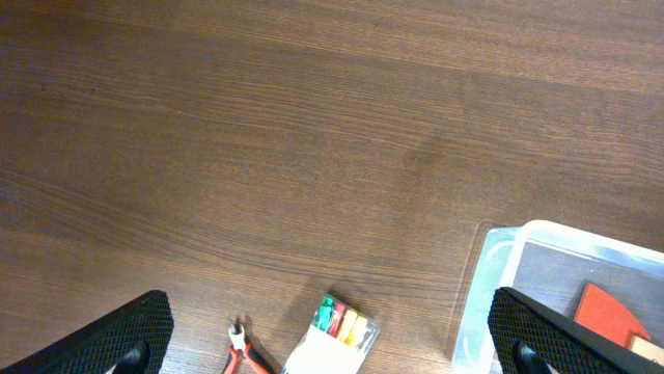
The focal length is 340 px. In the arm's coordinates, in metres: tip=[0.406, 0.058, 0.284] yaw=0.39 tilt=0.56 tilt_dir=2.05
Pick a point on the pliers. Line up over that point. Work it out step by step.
Pliers: pixel (241, 349)
Spot straight below the gripper: (345, 243)
Error right in the picture: about -0.116 m
Error up in the picture: about -0.118 m
Picture right, in the arm's axes = (cos(yaw), sin(yaw)) = (cos(0.39), sin(0.39)) = (0.925, 0.380)
Picture up, in the arm's axes = (-sin(yaw), cos(yaw)) = (-0.380, 0.925)
Move = error right * picture right + error up * picture up = -0.116 * (0.925, 0.380) + (-0.118) * (-0.380, 0.925) = (-0.062, -0.153) m
Goal = tip + move = (0.406, 0.058) + (-0.062, -0.153) = (0.344, -0.095) m
Distance to move = sqrt((-0.062)^2 + (-0.153)^2) = 0.165 m
Already lined up (within 0.02 m)? 0.165 >= 0.02, so no
